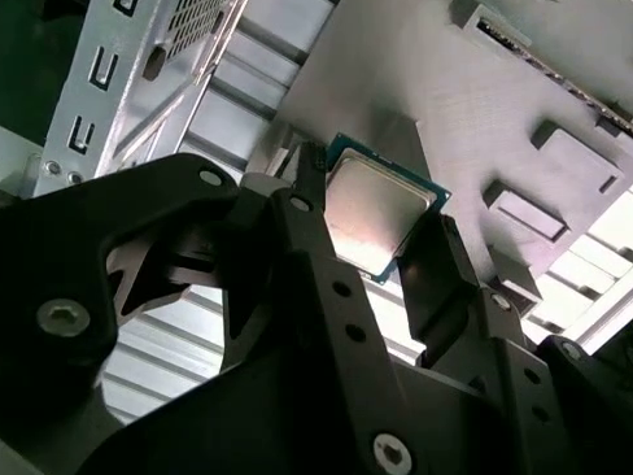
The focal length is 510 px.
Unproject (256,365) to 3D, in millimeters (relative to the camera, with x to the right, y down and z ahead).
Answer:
(-9, 19, 76)

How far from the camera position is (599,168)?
0.308 meters

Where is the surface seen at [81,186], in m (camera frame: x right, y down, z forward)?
(-0.041, -0.009, 0.091)

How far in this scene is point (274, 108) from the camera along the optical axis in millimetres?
320

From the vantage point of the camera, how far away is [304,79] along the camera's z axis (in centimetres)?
30.4

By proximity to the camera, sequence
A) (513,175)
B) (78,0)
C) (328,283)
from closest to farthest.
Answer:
(328,283)
(78,0)
(513,175)

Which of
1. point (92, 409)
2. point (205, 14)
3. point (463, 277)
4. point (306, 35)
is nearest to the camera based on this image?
point (92, 409)

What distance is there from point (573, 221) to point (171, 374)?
1.122 ft

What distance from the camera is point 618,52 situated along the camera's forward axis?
28.3cm

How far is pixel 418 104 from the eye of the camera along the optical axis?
30.5cm

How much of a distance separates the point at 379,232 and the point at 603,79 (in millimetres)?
220

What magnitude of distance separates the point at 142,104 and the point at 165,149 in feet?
0.530

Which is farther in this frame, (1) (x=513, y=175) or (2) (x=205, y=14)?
(1) (x=513, y=175)

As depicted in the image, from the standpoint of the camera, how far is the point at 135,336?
16.75 inches

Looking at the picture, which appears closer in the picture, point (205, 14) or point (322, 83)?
point (205, 14)

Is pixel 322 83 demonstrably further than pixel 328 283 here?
Yes

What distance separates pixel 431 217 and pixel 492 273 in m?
0.234

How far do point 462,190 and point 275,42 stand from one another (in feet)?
0.487

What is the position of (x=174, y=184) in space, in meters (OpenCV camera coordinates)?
(-0.028, -0.010, 0.103)

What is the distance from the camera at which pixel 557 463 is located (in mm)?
74

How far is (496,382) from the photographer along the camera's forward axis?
9.0 centimetres

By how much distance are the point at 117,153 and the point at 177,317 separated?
265 mm

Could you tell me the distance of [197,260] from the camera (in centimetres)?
11.0
